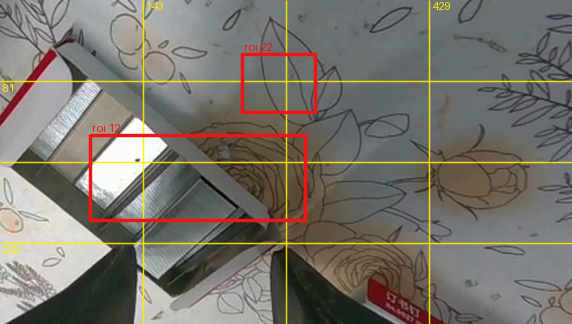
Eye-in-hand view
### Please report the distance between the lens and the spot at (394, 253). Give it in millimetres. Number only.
150

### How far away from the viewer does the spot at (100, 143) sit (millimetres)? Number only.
141

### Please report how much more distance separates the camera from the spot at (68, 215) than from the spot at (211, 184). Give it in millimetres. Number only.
21

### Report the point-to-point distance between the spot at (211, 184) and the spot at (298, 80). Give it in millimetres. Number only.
33

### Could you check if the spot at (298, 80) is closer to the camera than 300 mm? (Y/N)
Y

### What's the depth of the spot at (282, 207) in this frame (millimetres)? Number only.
148

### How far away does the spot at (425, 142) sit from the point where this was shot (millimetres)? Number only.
133

